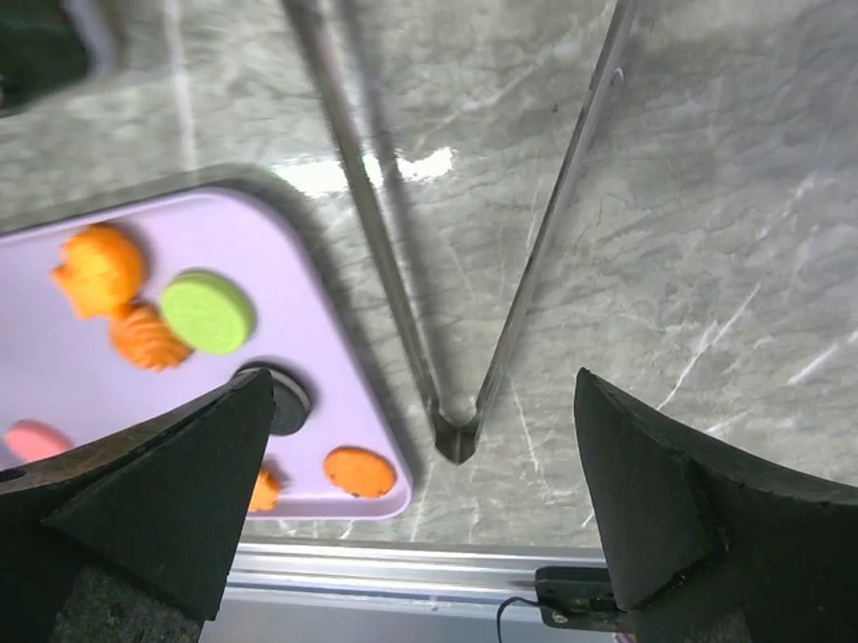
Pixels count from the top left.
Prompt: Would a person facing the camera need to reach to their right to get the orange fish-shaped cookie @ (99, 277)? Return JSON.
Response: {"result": "yes"}

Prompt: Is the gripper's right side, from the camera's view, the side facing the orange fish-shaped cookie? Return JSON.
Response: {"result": "no"}

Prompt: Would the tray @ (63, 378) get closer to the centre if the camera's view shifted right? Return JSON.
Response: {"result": "no"}

